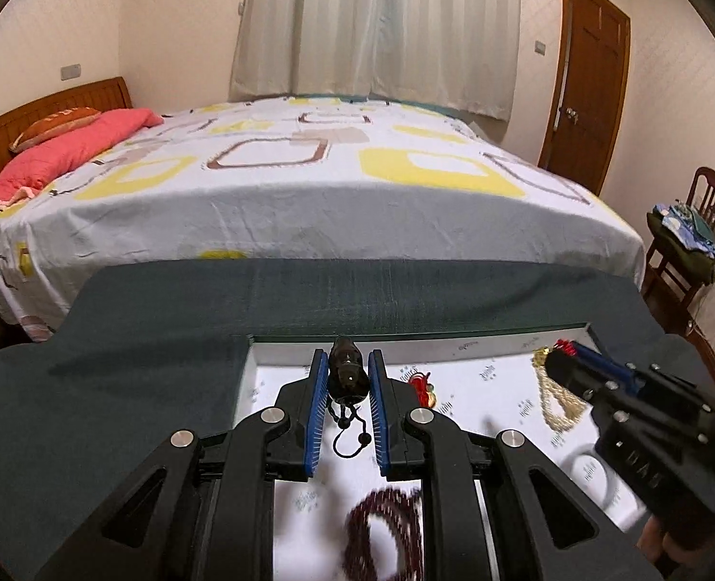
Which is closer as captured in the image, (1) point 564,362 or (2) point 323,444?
(1) point 564,362

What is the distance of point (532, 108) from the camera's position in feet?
4.713

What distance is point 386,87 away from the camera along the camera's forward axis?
1354 millimetres

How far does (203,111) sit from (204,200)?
133.1cm

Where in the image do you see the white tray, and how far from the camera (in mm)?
(493, 349), 240 mm

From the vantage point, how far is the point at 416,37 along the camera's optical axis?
1.130 m

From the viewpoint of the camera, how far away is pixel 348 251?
0.380 meters

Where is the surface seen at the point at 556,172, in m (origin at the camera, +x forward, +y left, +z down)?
(1.696, -1.481, -0.860)

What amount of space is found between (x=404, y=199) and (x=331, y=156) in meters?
0.177

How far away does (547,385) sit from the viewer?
0.720ft

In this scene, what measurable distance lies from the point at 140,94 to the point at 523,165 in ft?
6.966

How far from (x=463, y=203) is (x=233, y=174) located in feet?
1.093

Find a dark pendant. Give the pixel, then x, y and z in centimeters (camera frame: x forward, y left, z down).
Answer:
(346, 375), at (11.2, 0.4, 3.3)

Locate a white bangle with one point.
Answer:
(589,471)

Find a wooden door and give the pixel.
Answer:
(584, 82)

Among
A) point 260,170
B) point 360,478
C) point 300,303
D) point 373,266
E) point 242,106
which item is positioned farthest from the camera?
point 242,106

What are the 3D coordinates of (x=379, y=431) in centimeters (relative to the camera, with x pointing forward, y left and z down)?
(7.4, -0.6, 3.9)

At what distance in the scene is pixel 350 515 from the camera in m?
0.138

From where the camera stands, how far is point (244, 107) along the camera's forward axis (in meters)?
1.129

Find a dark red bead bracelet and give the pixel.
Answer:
(387, 538)

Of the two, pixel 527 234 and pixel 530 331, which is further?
pixel 527 234

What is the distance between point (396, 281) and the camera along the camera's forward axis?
34.1cm

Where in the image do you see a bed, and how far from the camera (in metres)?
(301, 193), 0.355 metres
